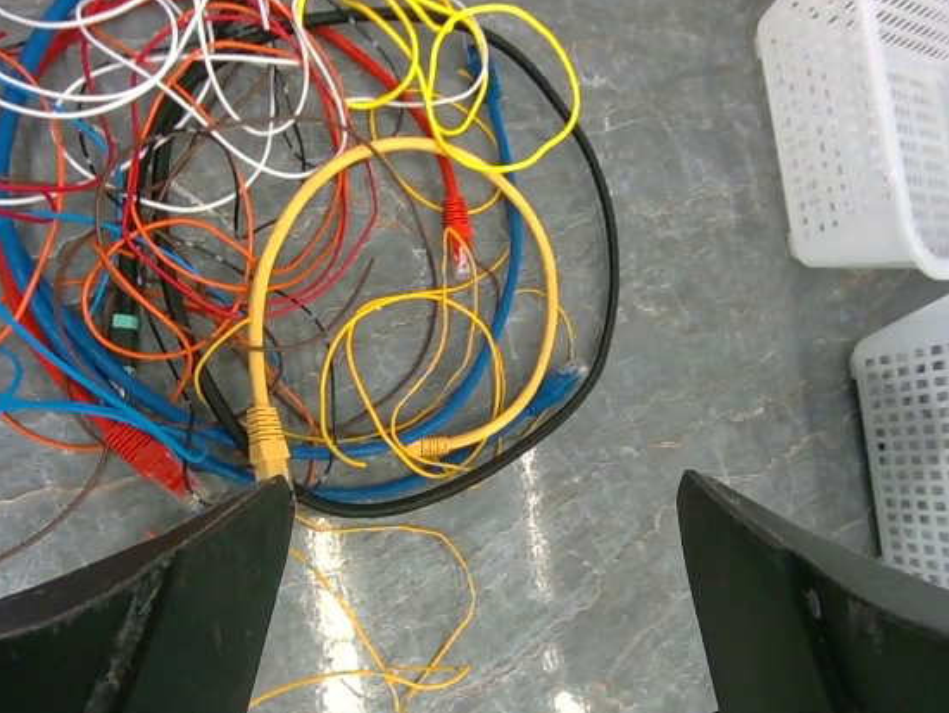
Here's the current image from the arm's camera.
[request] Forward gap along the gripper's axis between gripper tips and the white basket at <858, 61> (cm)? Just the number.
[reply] 34.3
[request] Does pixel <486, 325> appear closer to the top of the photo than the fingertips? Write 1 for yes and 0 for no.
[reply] 1
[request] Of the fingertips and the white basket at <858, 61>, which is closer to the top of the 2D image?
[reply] the white basket at <858, 61>
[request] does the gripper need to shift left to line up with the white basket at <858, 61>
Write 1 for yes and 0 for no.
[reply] 0
